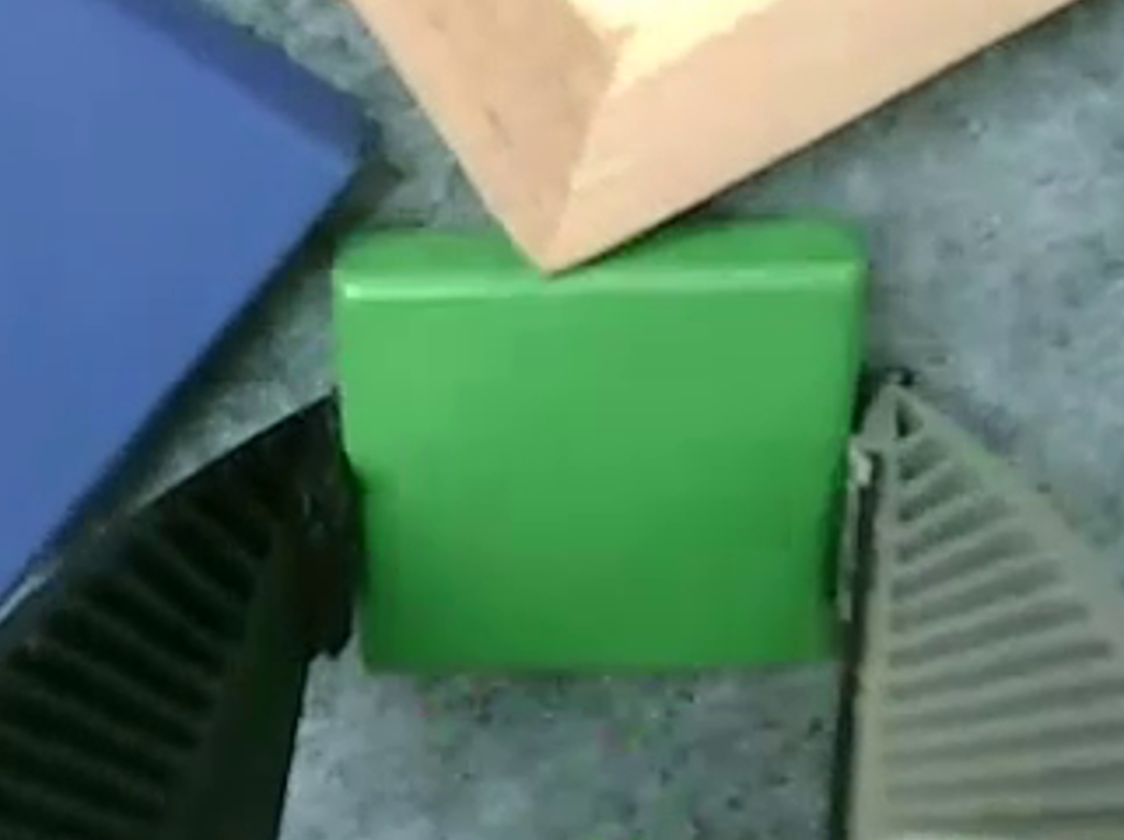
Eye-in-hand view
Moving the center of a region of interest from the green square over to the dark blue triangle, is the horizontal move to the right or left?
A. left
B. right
A.
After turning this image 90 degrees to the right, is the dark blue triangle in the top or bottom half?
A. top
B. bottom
A.
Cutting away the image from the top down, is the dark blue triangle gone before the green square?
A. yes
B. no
A.
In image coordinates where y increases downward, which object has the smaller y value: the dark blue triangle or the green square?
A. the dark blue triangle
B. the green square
A.
